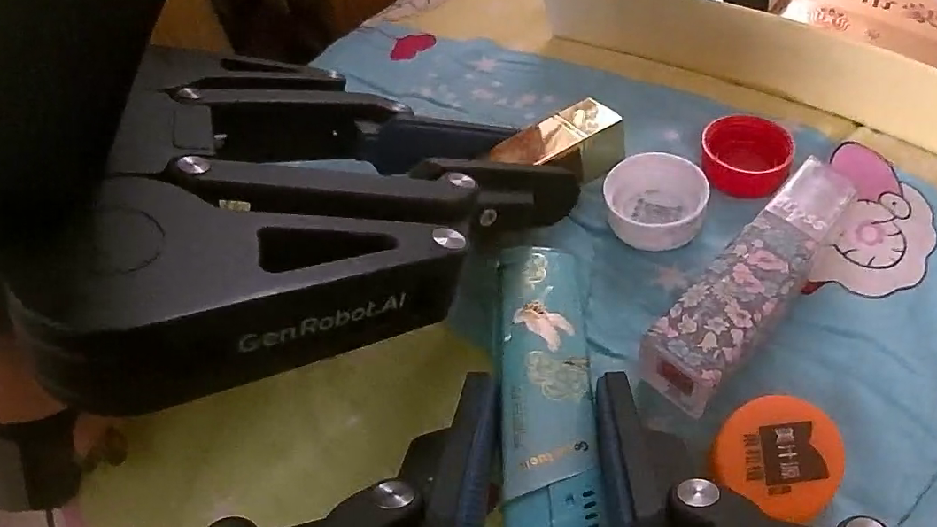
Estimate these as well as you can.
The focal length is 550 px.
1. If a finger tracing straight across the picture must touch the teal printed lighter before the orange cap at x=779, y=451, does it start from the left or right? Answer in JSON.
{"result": "left"}
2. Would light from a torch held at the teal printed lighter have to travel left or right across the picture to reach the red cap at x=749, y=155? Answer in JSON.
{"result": "right"}
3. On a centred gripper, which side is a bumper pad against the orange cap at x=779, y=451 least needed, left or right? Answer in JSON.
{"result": "left"}
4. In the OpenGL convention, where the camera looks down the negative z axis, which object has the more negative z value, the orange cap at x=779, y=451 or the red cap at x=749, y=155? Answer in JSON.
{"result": "the red cap"}
